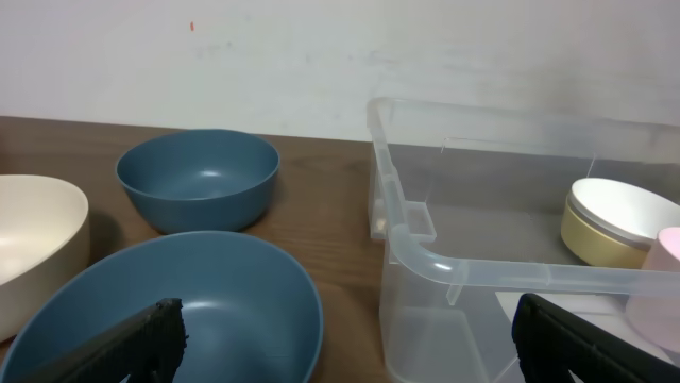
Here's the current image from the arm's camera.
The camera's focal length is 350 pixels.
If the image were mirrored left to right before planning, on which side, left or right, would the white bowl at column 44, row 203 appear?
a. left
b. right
b. right
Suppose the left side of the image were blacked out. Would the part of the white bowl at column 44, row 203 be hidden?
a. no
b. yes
b. yes
